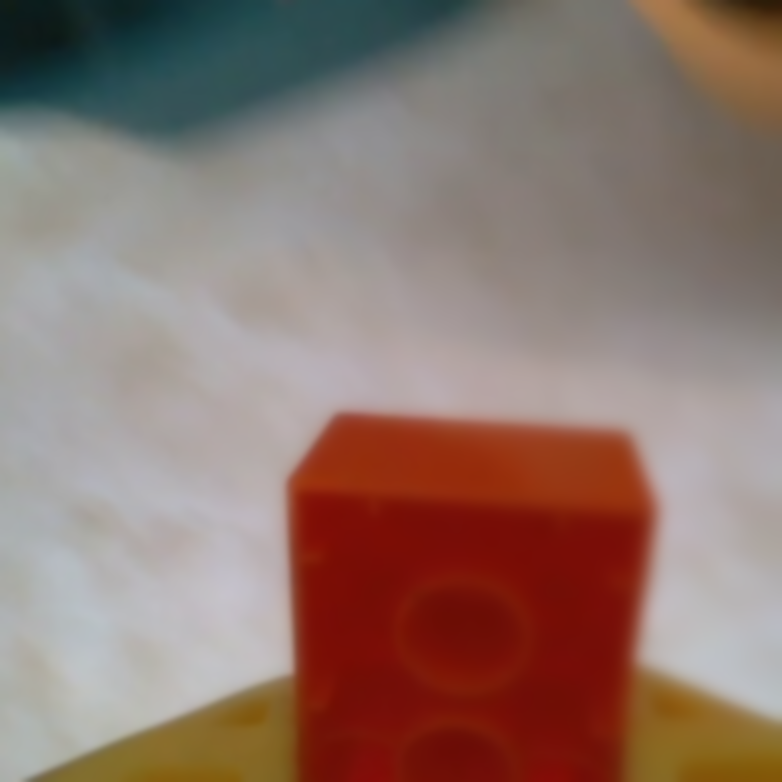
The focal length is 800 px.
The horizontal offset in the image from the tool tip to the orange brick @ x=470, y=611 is 0.2 centimeters to the right.
